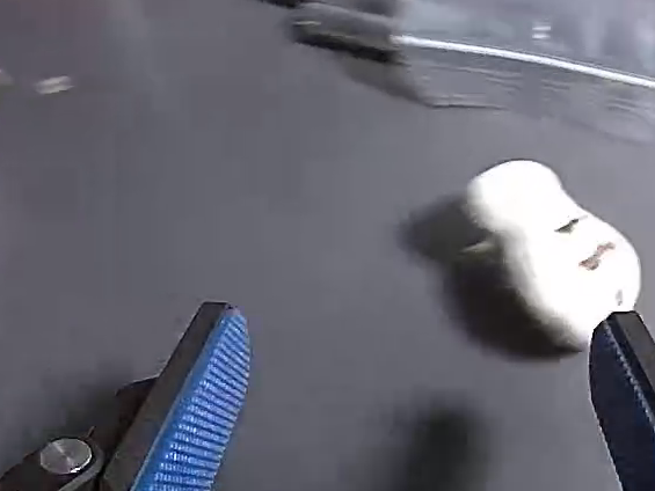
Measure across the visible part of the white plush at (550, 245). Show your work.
Actual size ≈ 2.4 cm
Edges: (509, 280), (589, 213)
Size in pixels = √((589 − 509)² + (280 − 213)²) = 104 px
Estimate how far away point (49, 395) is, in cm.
15.2
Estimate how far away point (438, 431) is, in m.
0.148
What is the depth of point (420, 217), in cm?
18.6
